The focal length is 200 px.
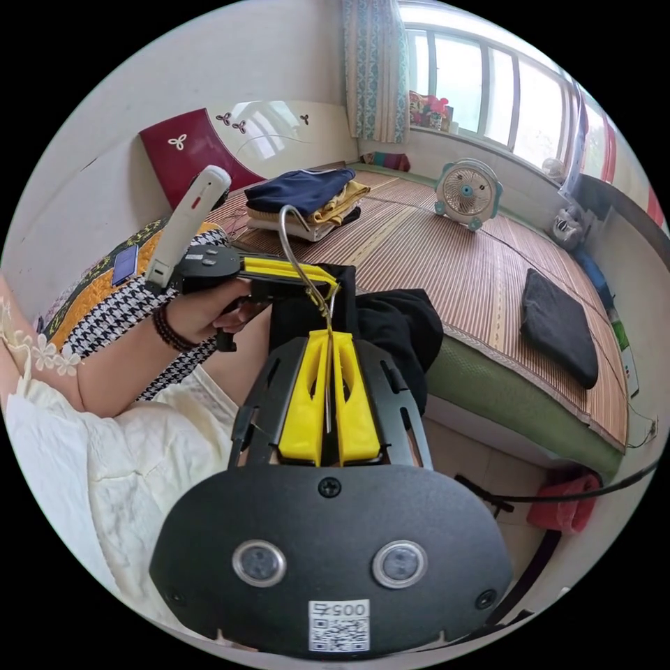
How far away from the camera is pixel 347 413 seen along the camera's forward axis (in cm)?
7.2

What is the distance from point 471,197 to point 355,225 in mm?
608

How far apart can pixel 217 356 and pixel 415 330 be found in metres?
0.432

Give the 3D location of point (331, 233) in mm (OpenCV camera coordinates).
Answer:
(-23, -395, 672)

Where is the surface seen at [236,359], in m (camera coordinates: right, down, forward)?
(-0.195, 0.039, 0.349)

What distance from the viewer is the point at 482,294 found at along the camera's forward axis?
0.503 metres

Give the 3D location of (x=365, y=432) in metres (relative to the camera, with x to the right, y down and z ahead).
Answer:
(0.010, 0.034, 0.066)

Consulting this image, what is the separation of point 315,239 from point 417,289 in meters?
0.359

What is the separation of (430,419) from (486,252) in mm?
795

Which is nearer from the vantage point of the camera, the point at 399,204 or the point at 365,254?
the point at 365,254

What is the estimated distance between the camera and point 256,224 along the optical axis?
0.654 meters

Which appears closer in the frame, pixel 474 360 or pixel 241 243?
pixel 474 360

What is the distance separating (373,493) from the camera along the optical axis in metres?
0.043

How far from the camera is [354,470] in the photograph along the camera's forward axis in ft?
0.161

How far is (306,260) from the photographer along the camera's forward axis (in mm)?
593

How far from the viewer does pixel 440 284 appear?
52.5 cm

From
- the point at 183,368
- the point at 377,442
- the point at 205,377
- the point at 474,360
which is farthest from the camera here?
the point at 183,368

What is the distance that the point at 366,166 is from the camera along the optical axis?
1.490 m

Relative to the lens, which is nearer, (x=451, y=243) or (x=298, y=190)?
(x=298, y=190)

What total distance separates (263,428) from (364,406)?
0.040m

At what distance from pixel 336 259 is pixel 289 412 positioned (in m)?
0.590

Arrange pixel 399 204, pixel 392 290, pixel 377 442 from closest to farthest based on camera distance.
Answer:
pixel 377 442, pixel 392 290, pixel 399 204

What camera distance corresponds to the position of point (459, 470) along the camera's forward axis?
26.60 inches
